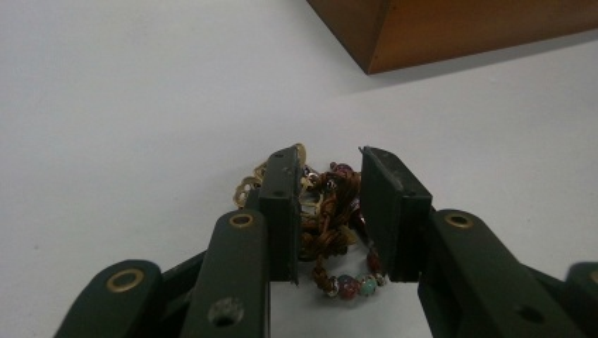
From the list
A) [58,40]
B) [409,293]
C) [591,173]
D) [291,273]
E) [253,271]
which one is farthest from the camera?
[58,40]

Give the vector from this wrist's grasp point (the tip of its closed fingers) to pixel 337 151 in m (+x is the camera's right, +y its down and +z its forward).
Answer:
(0.008, -0.015, 0.033)

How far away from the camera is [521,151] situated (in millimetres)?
156

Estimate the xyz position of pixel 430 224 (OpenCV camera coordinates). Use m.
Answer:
(0.031, 0.013, 0.070)

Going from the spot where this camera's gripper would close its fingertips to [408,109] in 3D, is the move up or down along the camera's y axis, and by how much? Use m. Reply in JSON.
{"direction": "up", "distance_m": 0.039}

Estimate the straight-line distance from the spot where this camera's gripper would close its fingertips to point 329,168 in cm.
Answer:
2.8

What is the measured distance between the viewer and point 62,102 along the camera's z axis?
0.15m

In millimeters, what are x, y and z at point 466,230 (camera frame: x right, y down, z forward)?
(37, 13, 66)

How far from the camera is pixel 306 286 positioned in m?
0.11

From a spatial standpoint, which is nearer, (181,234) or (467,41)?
(181,234)

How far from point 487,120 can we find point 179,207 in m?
0.16

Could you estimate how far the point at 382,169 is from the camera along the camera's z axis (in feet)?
0.28

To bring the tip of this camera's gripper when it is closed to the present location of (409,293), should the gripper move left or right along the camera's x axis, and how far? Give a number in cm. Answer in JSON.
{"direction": "right", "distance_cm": 3.0}

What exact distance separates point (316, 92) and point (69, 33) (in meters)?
0.15

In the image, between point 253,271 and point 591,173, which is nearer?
point 253,271

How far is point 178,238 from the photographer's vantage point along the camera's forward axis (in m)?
0.12

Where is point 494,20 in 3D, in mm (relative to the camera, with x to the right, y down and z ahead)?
(121, -91, 186)

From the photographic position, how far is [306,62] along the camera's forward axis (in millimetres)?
185

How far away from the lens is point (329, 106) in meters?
0.16

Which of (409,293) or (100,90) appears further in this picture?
(100,90)

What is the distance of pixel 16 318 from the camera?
96 mm

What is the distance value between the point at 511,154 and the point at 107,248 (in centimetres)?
18.7

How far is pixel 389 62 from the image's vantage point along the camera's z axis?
7.10 inches

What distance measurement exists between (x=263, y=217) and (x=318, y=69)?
0.13 m

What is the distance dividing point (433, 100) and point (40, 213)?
19.4 cm

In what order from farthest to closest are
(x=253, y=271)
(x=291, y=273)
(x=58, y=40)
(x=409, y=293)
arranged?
(x=58, y=40) > (x=409, y=293) > (x=291, y=273) > (x=253, y=271)

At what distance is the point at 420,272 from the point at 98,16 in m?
0.24
